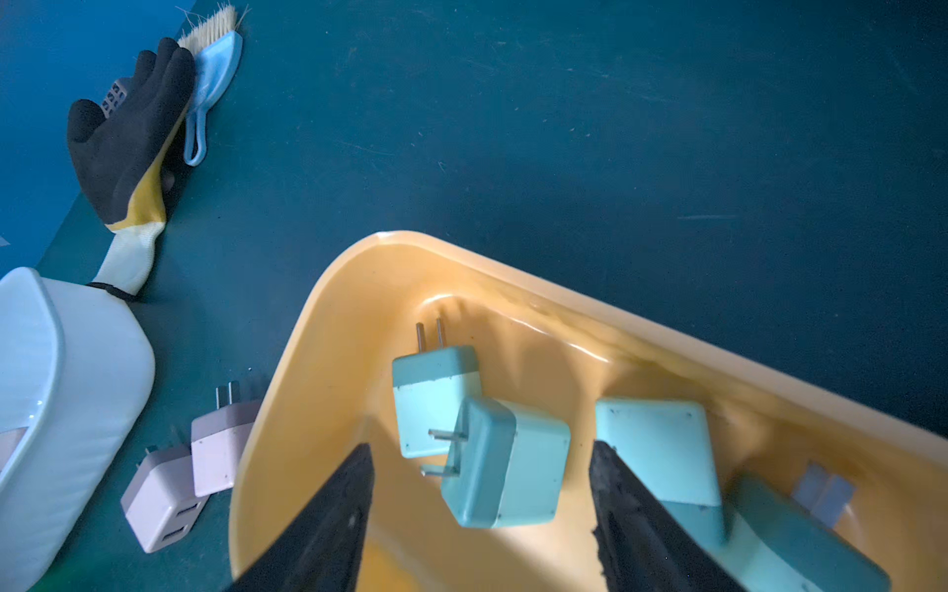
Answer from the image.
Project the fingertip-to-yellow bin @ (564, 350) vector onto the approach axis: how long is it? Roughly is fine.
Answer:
It's 7 centimetres.
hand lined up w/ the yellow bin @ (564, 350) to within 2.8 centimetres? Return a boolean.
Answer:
False
